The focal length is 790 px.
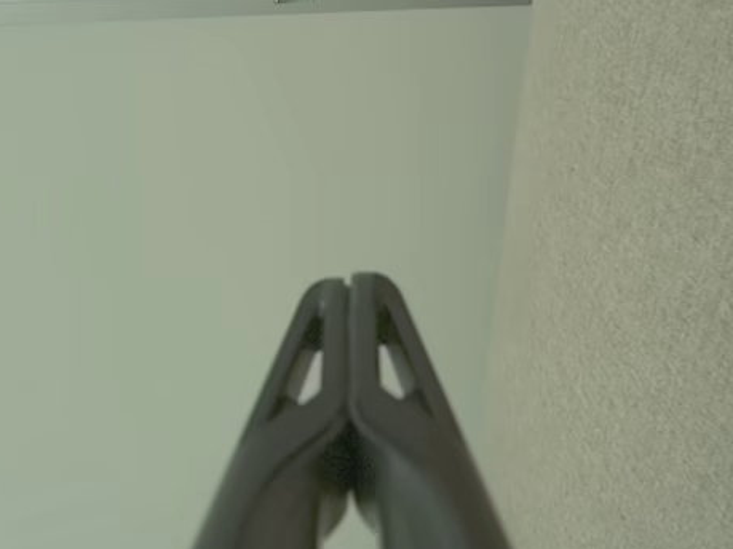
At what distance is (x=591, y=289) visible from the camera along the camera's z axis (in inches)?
13.17

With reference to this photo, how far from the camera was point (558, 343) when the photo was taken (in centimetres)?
38.1

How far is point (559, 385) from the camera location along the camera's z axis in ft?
1.247

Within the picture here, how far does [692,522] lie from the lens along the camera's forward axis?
0.262 meters

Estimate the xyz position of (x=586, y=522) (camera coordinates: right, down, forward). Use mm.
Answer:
(97, 109, 355)

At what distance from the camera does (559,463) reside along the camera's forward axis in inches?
15.20

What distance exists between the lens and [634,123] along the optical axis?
0.936 feet

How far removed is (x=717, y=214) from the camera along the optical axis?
236 mm

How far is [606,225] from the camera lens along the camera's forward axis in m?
0.313

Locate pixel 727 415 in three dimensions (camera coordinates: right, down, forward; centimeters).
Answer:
(10.5, 4.1, 23.7)

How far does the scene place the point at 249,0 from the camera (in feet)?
2.178
